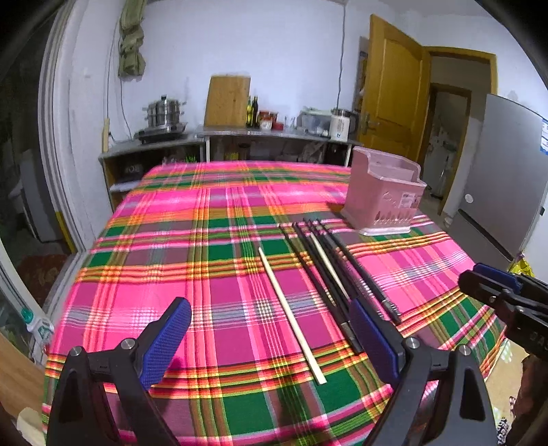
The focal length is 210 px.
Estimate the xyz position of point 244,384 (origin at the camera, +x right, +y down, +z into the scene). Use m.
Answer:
(-0.023, 0.125, 0.150)

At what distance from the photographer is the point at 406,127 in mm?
1450

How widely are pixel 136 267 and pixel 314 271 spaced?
0.24 meters

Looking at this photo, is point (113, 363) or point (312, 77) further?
point (312, 77)

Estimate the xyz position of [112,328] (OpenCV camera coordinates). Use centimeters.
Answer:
(-17.3, 9.6, 16.5)

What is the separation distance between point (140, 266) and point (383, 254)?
0.37 m

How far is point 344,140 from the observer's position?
133.3 cm

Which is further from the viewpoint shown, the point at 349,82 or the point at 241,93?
the point at 349,82

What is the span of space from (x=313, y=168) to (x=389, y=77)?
143.8cm

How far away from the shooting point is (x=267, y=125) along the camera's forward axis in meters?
1.45

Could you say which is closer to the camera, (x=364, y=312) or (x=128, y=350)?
(x=128, y=350)

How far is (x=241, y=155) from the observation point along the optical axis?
1563mm

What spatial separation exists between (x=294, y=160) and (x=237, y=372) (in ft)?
5.65

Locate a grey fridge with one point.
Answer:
(500, 178)

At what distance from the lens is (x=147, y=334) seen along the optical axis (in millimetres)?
72

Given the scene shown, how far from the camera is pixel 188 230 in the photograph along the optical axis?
0.32 m

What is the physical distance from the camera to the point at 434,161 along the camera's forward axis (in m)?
2.73

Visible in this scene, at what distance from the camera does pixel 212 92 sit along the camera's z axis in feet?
4.26
